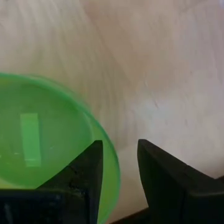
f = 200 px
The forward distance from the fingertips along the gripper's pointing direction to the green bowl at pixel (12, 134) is 2.8 centimetres.
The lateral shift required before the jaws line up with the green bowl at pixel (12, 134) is 7.1 centimetres left.
